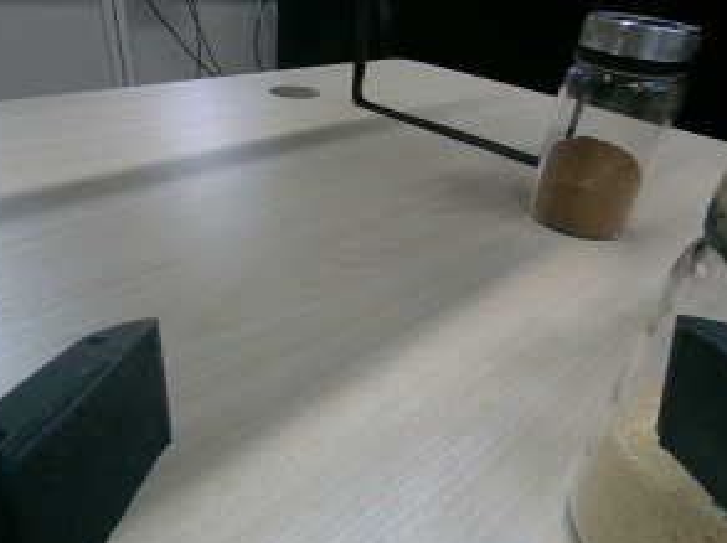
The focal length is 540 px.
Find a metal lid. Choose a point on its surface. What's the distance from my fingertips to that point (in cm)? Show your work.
Where the fingertips would meet: at (418, 329), depth: about 11.2 cm
Metal lid: at (646, 38), depth: about 24.2 cm
Ahead = object depth - fingertip depth = 24.2 - 11.2 = 13.0 cm
Right of the fingertips: about 11.6 cm
Down from the fingertips: about -12.4 cm
Straight-line distance = sqrt(ahead^2 + right^2 + down^2) = sqrt(13.0^2 + 11.6^2 + (-12.4)^2) = 21.4 cm
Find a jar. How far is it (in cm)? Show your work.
Location: (619, 95)
Opposite edges: (553, 107), (661, 138)
Size in pixels = sqrt((661 - 553)^2 + (138 - 107)^2) = 112 px
True size: about 5.6 cm
Depth = focal length * true size / size in pixels = 540 * 5.6 / 112 = 27.0 cm
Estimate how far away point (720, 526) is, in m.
0.100
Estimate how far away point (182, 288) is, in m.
0.225
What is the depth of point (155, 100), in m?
0.459
